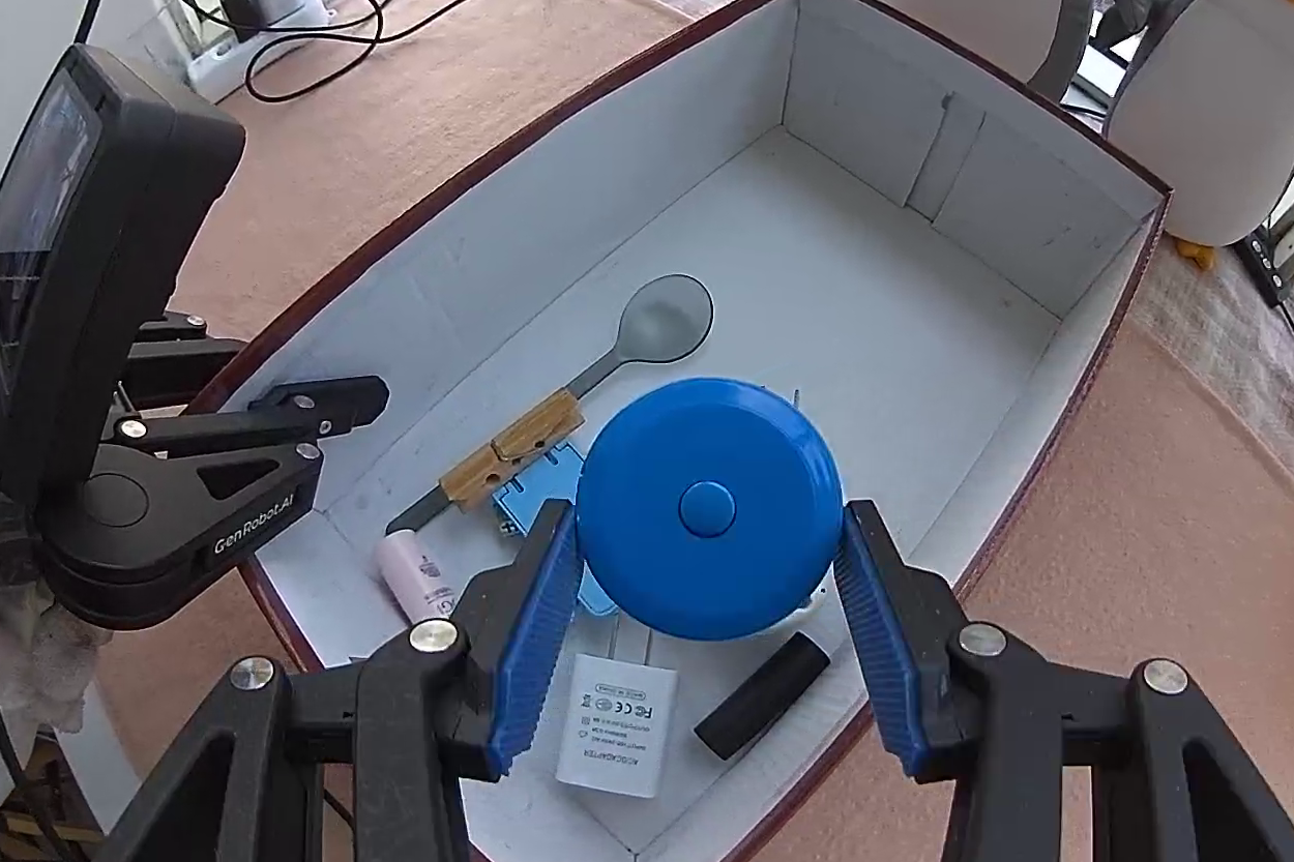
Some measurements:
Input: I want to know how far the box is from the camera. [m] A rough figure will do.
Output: ~0.31 m.
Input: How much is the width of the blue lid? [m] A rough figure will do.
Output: ~0.05 m.
